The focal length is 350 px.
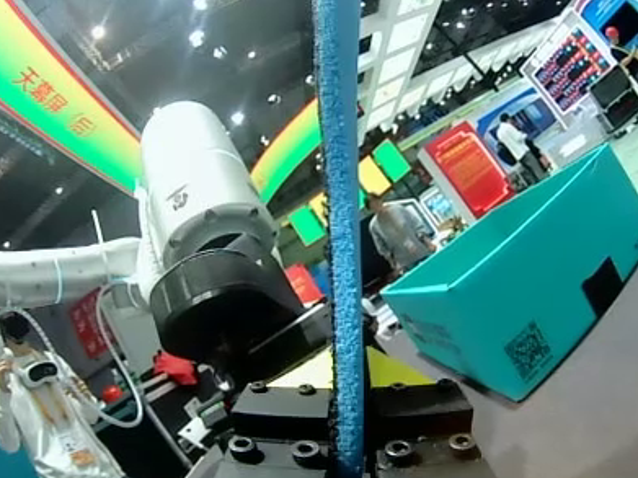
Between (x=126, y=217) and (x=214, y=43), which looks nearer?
(x=214, y=43)

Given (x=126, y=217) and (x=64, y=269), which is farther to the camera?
(x=126, y=217)

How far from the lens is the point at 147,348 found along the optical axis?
14.796ft

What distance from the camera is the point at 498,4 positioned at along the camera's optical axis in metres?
6.852

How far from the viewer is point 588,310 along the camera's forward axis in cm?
27.1

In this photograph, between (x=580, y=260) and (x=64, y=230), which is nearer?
(x=580, y=260)

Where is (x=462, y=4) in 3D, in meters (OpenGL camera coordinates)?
(3.462, 5.859, -6.619)

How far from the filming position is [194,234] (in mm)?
233

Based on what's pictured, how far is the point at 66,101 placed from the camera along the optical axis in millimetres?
4195

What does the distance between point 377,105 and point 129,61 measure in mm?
6213

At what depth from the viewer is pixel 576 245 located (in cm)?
28.2

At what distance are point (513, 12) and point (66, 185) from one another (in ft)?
38.558

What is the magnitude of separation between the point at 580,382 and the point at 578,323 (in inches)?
2.91

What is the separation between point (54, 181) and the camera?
5.336 meters

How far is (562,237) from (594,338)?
4.35 inches

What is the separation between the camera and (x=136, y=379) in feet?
5.922

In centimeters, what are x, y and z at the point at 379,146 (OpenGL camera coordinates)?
(154.8, 241.2, -865.3)
